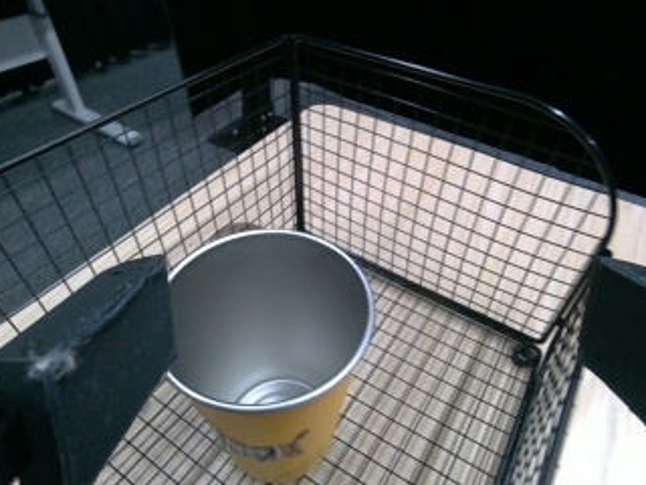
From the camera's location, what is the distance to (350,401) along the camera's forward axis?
0.871 feet

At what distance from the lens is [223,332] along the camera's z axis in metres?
0.228

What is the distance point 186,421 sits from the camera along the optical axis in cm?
26.0

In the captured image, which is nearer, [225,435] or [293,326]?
[225,435]

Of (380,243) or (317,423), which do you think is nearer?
(317,423)

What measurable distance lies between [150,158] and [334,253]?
157.9 cm

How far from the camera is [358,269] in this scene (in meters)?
0.180

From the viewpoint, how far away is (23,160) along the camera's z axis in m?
0.161

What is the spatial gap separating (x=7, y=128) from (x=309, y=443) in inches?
82.55

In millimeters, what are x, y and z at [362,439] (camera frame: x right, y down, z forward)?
(23, 114, 253)

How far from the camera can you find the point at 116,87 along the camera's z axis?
2036 mm

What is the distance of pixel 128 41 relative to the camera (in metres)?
2.208

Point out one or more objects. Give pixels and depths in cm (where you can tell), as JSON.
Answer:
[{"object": "basket", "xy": [475, 190]}, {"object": "cup", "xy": [269, 350], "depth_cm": 25.9}]

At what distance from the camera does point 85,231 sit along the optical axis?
52.40 inches

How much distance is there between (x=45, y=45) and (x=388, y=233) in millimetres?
1809

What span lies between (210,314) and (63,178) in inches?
62.58

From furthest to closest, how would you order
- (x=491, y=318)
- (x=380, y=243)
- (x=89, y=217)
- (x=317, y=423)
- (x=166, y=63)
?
1. (x=166, y=63)
2. (x=89, y=217)
3. (x=380, y=243)
4. (x=491, y=318)
5. (x=317, y=423)

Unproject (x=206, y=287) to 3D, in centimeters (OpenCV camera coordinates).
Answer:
(-5.2, 2.1, 20.0)
